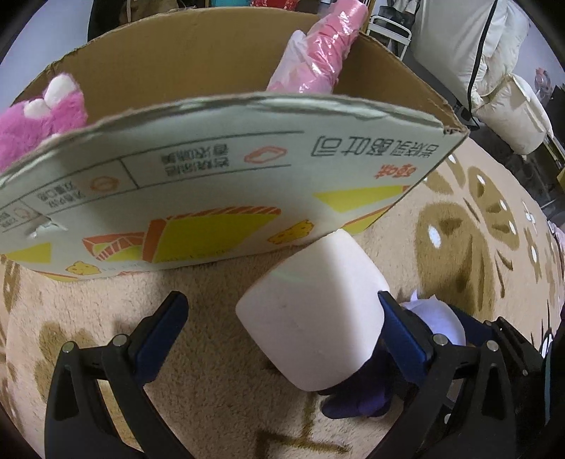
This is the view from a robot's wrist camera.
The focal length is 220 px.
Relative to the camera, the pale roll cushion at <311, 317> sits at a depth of 8.0 cm.
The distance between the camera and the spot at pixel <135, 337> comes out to 6.4 cm.
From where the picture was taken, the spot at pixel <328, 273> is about 8.7 cm away.
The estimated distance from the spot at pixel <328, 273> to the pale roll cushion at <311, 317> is 2.0 cm.
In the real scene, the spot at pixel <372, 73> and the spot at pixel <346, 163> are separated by 9.3 cm, point to point.
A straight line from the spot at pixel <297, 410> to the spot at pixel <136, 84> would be 25.8 cm long.
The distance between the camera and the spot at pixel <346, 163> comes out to 6.3 cm.
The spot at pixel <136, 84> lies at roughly 11.7 cm from the camera.
